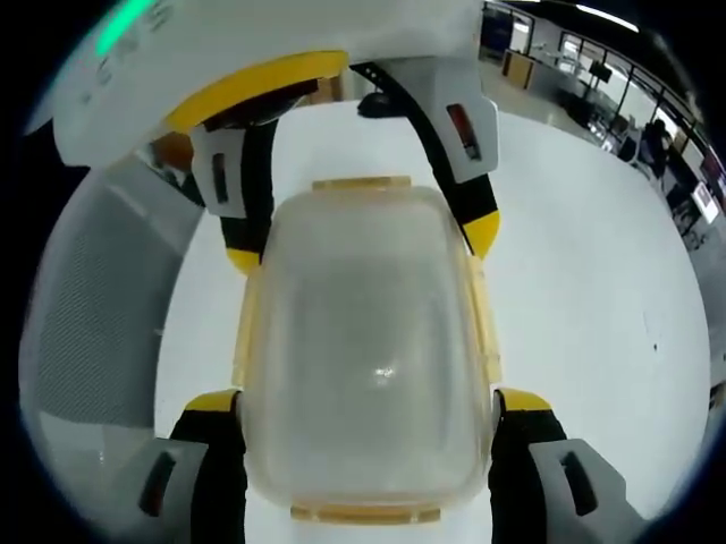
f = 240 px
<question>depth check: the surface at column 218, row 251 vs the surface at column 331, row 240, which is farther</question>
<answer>surface at column 218, row 251</answer>
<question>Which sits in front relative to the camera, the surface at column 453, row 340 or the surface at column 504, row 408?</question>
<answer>surface at column 504, row 408</answer>
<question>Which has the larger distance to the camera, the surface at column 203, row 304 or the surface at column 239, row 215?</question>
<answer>surface at column 203, row 304</answer>
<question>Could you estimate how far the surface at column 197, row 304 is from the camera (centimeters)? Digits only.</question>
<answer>18.9</answer>
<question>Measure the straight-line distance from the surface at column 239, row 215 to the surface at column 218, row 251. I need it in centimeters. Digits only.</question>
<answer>14.5</answer>
